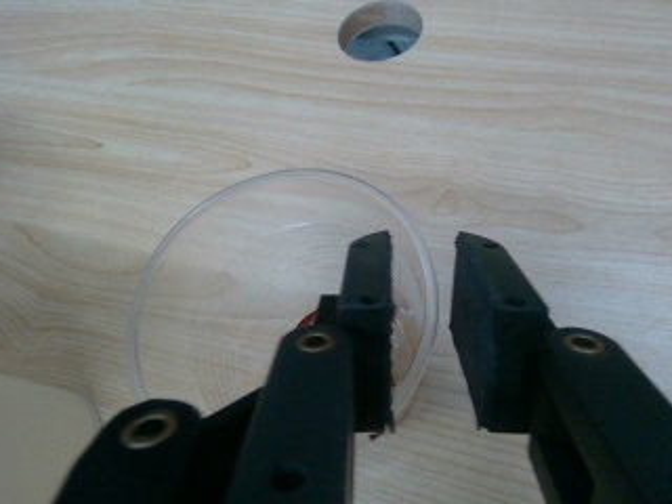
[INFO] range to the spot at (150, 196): 0.251 meters
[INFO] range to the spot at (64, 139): 0.288 meters
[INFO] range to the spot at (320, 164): 0.232 meters
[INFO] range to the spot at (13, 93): 0.319 meters
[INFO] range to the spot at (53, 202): 0.267 meters
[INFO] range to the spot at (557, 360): 0.066 meters
